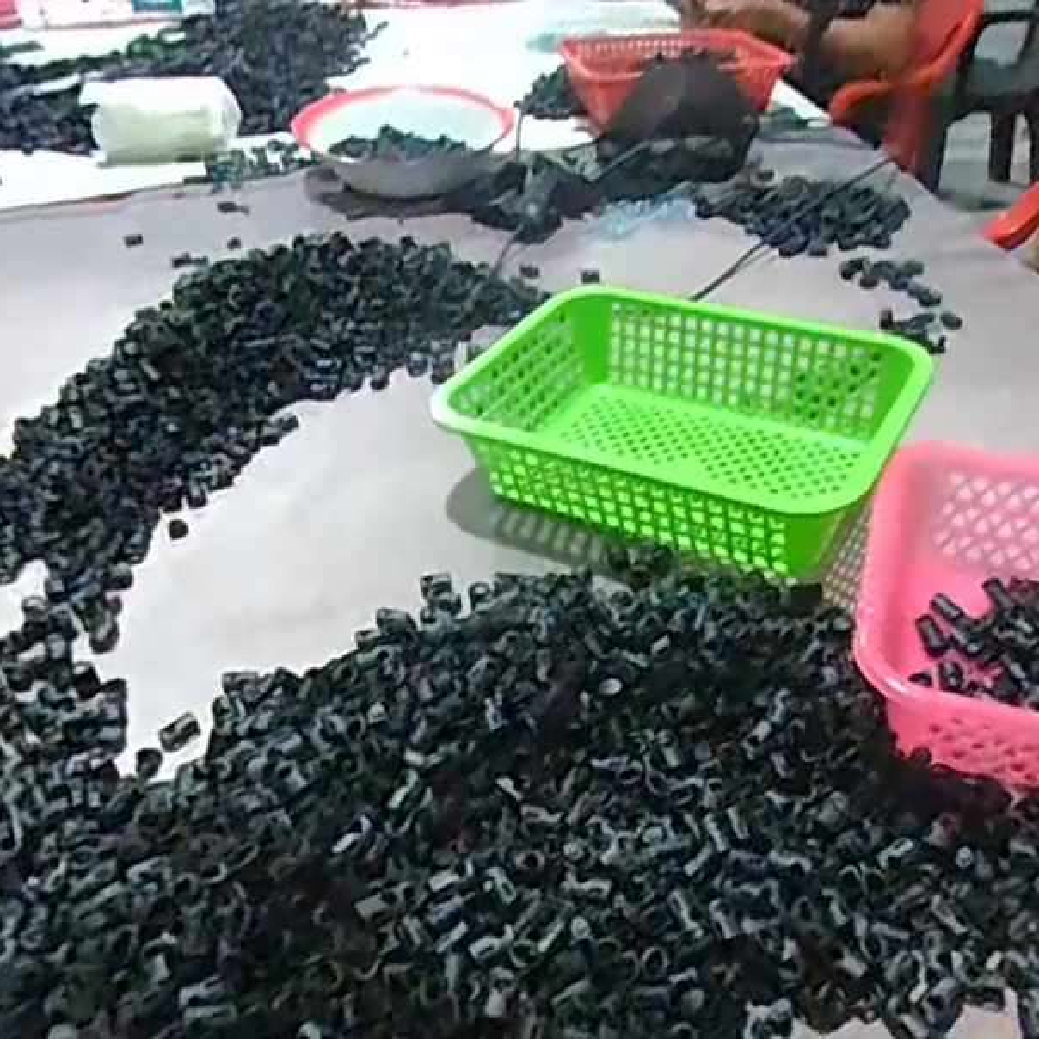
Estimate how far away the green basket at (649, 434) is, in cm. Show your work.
Edges: (447, 378), (868, 499)
True size ≈ 31.0 cm
Size in the image = √((868 - 447)² + (499 - 378)²) = 438 px
Focal length ≈ 1010 px
Distance = focal length × true size / size in the image = 1010 × 31.0 / 438 = 71.5 cm
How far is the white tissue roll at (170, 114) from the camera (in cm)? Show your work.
Edges: (90, 122), (241, 117)
True size ≈ 20.0 cm
Size in the image = √((241 - 90)² + (122 - 117)²) = 151 px
Distance = focal length × true size / size in the image = 1010 × 20.0 / 151 = 133.8 cm
